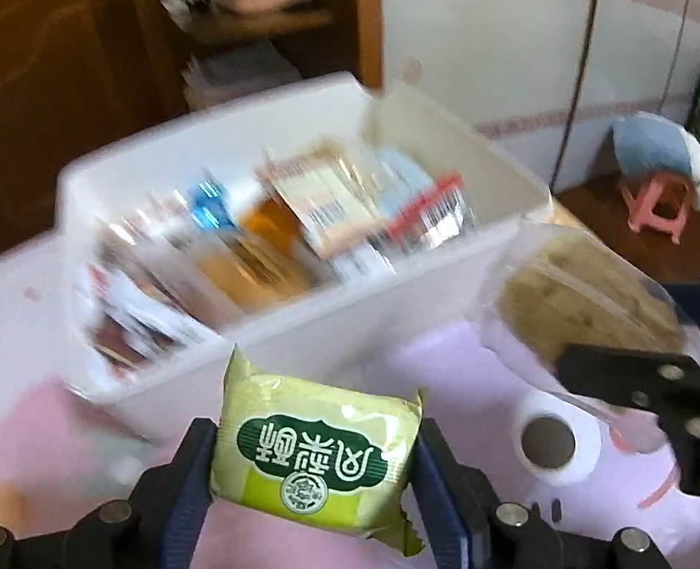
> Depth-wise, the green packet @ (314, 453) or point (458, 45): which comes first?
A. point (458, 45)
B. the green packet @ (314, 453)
B.
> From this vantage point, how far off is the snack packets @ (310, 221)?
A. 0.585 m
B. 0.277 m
B.
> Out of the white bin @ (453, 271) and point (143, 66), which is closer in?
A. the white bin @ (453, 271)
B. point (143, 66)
A.
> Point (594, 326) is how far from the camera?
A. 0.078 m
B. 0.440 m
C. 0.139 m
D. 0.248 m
C.
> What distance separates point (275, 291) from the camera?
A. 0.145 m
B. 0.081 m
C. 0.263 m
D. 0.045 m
C.
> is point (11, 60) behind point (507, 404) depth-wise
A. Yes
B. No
A.
